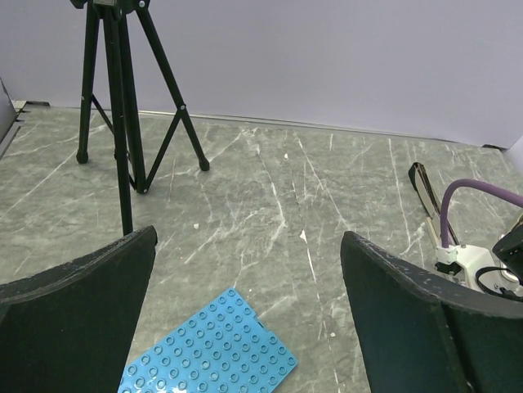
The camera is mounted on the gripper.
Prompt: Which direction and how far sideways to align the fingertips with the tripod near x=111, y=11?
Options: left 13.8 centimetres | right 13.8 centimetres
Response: left 13.8 centimetres

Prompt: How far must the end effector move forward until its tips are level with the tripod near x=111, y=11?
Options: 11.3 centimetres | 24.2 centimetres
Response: 24.2 centimetres

